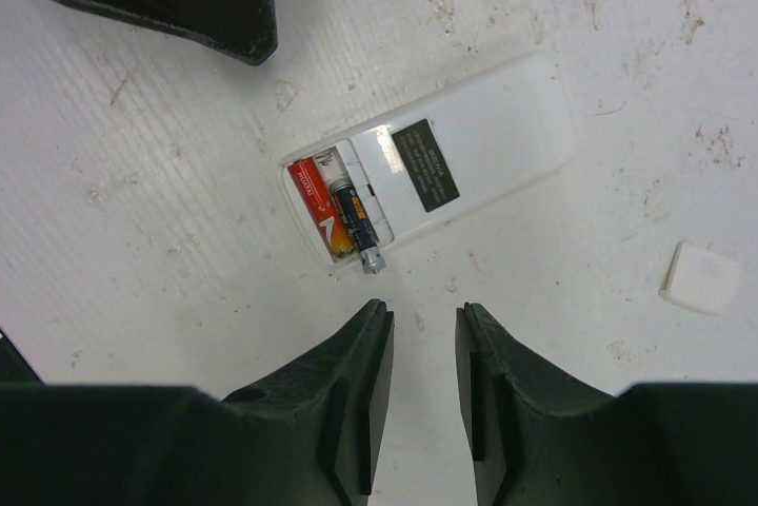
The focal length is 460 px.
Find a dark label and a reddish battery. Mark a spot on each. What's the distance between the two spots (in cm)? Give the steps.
Dark label: pixel (415, 141), depth ≈ 19.4 cm
Reddish battery: pixel (303, 171), depth ≈ 18.9 cm
Gap in the image plane ≈ 4.8 cm
Depth gap = 19.4 - 18.9 = 0.5 cm
Distance = √(gap in the image plane² + depth gap²) = √(4.8² + 0.5²) = 4.8 cm
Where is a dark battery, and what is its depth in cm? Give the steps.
Position in the image: (347, 200)
Edges: (338, 180), (378, 271)
Size in the image = √((378 - 338)² + (271 - 180)²) = 99 px
Actual size ≈ 4.3 cm
Depth = focal length · actual size / size in the image = 460 · 4.3 / 99 = 20.0 cm
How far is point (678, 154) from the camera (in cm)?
24.8
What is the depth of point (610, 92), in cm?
23.1
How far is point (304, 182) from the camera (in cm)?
19.0
